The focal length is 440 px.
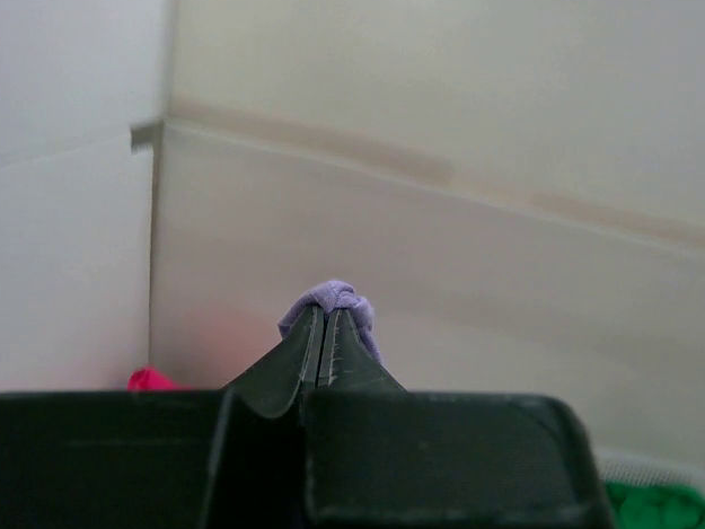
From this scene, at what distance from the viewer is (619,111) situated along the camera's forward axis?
2.211 ft

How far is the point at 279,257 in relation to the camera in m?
0.79

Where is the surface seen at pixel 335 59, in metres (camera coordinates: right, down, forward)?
(-0.025, -0.308, 0.664)

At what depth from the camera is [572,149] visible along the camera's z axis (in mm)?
699

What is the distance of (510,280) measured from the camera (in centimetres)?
78.4

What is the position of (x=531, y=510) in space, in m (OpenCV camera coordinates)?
(0.012, 0.017, 0.030)

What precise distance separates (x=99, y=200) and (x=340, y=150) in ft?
1.18

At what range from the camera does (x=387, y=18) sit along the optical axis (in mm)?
640

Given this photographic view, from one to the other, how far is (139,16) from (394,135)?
0.39 metres

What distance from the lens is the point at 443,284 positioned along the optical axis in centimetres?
79.4

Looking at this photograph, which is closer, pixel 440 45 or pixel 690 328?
pixel 440 45

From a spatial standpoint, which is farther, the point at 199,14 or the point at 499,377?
the point at 499,377

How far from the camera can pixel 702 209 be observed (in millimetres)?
722

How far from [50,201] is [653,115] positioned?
826mm

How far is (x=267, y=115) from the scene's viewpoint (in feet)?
2.31

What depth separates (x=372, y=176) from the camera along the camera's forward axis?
722 millimetres

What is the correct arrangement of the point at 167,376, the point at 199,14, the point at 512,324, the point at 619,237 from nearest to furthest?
the point at 199,14, the point at 619,237, the point at 512,324, the point at 167,376

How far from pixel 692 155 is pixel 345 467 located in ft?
2.84

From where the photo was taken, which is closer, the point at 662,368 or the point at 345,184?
the point at 345,184

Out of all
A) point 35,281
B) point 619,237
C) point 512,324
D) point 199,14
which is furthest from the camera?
point 512,324

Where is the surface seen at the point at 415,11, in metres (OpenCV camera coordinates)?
(0.091, -0.363, 0.635)

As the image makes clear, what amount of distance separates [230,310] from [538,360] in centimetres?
59.4

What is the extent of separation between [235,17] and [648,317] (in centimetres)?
85.6
